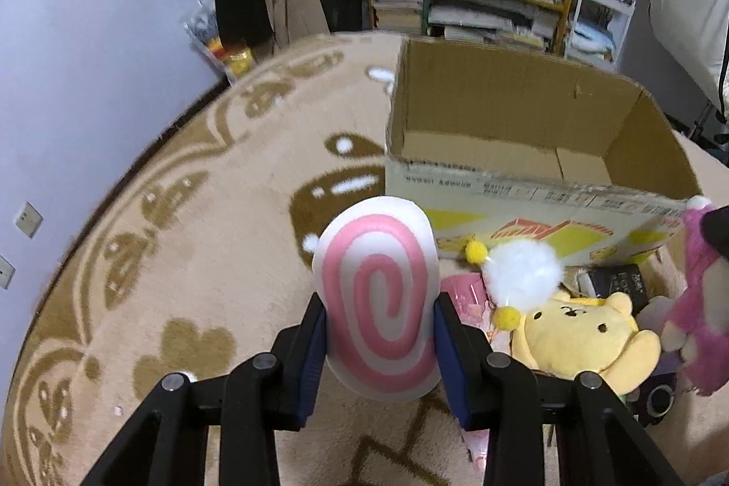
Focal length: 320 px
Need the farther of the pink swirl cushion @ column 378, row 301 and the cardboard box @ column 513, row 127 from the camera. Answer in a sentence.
Between the pink swirl cushion @ column 378, row 301 and the cardboard box @ column 513, row 127, the more distant from the lens is the cardboard box.
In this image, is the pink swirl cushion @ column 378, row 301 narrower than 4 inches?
yes
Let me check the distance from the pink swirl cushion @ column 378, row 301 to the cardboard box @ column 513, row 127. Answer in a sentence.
Measured point to point, the pink swirl cushion @ column 378, row 301 and the cardboard box @ column 513, row 127 are 25.3 centimeters apart.
